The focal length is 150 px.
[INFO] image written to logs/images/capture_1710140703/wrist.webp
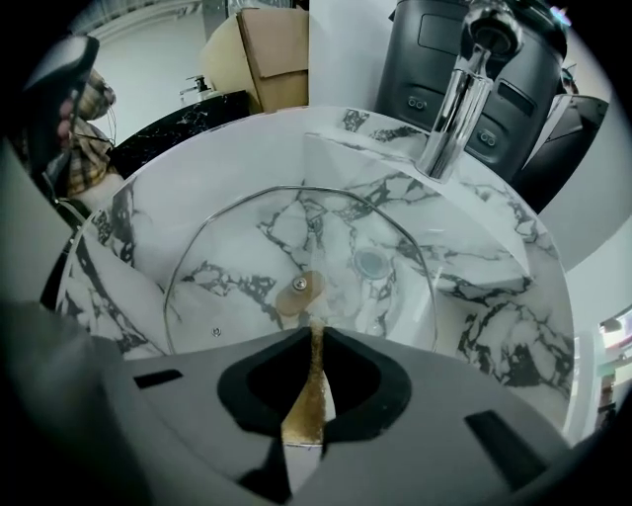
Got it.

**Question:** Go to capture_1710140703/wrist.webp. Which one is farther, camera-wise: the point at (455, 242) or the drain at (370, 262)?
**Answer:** The drain at (370, 262).

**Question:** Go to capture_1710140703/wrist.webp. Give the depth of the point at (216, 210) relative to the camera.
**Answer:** Roughly 18.5 cm.

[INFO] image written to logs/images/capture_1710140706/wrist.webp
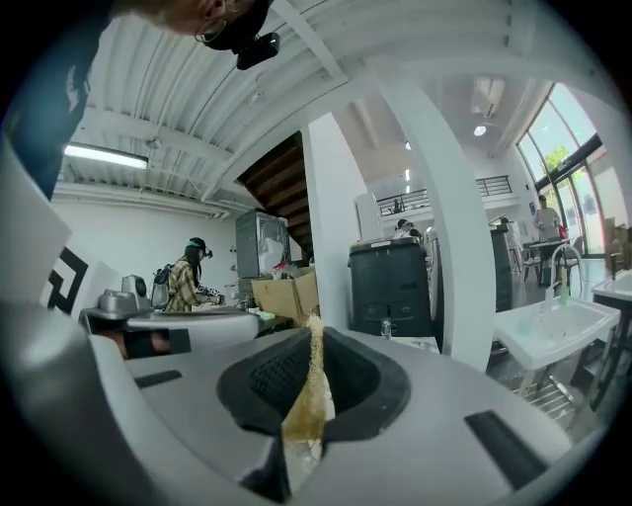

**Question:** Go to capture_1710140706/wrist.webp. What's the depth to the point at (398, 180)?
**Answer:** Roughly 469.3 cm.

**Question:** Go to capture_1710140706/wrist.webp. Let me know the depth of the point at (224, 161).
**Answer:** Roughly 161.3 cm.

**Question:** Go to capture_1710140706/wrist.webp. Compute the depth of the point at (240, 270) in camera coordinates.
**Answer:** Roughly 184.2 cm.

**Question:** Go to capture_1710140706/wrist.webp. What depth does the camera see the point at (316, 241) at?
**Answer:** Roughly 116.4 cm.

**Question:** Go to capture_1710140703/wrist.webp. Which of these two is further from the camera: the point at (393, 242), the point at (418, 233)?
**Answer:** The point at (393, 242).

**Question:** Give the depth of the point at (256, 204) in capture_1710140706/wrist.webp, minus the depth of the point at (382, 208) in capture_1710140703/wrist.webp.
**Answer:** 277.5 cm.

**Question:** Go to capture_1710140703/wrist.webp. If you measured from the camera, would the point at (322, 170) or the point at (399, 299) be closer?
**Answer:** The point at (399, 299).

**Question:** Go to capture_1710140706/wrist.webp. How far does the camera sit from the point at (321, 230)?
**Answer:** Roughly 114.5 cm.

